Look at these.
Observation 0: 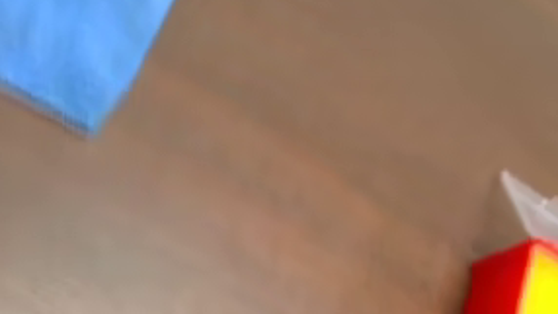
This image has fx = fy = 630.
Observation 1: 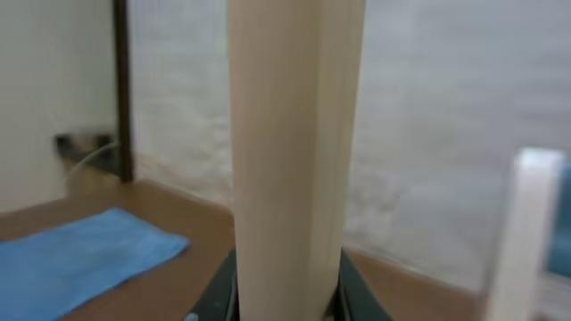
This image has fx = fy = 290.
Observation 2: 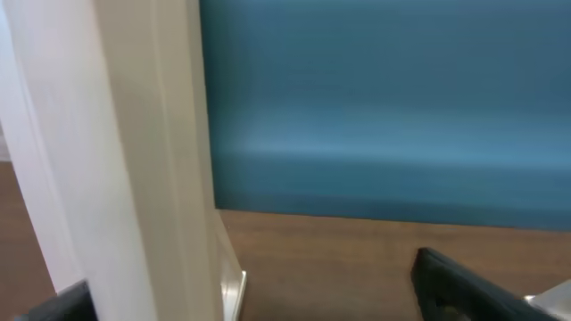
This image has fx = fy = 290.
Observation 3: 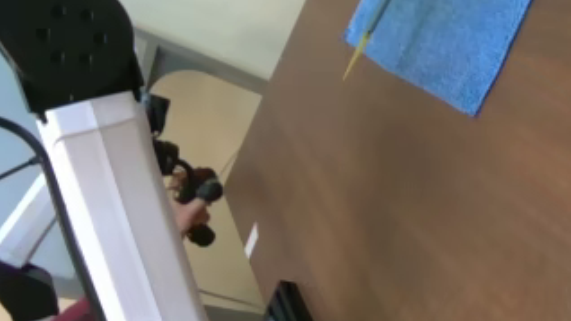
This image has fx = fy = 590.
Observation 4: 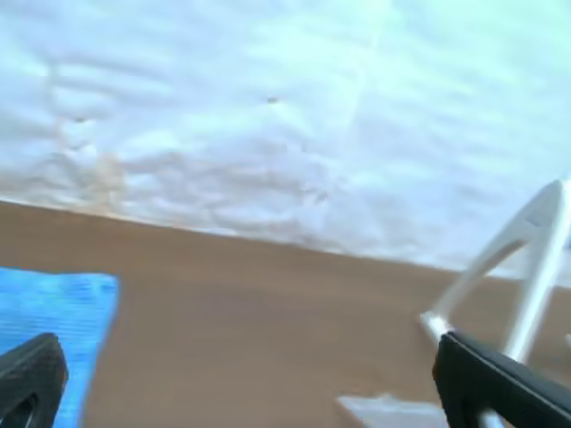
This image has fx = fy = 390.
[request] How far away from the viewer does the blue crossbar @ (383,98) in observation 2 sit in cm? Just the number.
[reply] 7.5
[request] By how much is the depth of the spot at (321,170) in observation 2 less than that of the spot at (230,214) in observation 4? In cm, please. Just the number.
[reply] 60.7
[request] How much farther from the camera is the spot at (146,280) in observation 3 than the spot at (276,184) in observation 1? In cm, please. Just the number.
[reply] 33.9
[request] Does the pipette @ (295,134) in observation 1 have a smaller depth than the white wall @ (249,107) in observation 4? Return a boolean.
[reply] True
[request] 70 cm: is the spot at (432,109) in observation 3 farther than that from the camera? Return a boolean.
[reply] False
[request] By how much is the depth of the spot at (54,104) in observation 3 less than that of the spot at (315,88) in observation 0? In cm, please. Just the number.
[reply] 6.6
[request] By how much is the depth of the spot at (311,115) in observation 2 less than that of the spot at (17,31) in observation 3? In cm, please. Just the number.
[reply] 27.7
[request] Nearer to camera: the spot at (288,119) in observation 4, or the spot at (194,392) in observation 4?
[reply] spot at (194,392) in observation 4
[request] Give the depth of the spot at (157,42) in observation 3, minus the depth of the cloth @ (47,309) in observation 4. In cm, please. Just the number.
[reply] 112.9
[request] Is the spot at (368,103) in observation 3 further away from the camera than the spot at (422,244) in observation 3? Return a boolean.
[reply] True
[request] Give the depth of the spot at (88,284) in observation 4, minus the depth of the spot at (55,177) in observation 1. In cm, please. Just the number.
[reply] -96.9
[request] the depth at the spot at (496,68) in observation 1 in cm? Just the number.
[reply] 41.5
